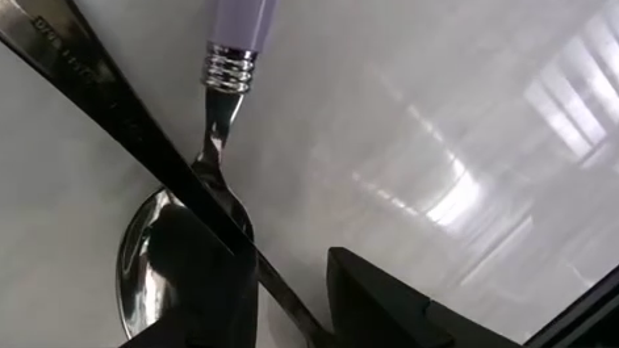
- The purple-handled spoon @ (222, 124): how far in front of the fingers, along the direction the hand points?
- 1.7 centimetres
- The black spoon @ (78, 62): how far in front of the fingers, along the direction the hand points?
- 0.9 centimetres
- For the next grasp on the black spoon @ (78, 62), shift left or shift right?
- left
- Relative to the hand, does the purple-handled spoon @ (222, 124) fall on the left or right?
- left
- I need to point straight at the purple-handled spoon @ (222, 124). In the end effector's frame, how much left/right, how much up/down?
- 1.8 centimetres left / 3.3 centimetres up
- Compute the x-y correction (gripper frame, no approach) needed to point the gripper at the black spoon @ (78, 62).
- 5.1 centimetres left / 5.0 centimetres up
